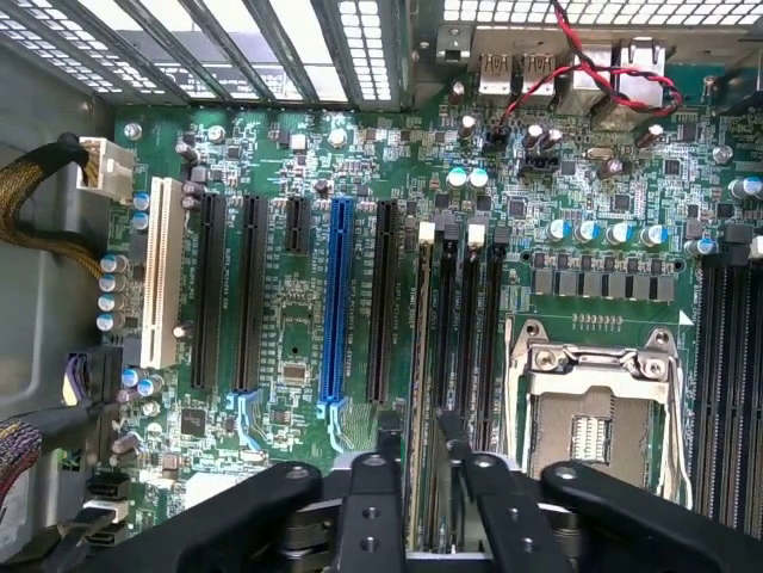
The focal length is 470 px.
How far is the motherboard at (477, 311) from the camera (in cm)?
21.5
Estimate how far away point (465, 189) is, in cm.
21.3
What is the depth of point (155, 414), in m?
0.223
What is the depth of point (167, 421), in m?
0.223
